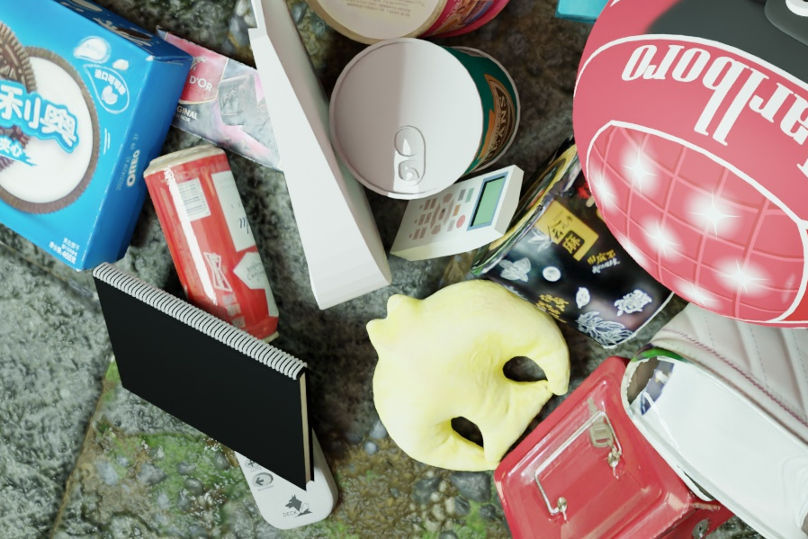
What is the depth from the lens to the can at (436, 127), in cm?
58.0
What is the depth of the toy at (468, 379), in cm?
65.1
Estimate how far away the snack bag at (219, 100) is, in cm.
68.6
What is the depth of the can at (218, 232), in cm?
68.2
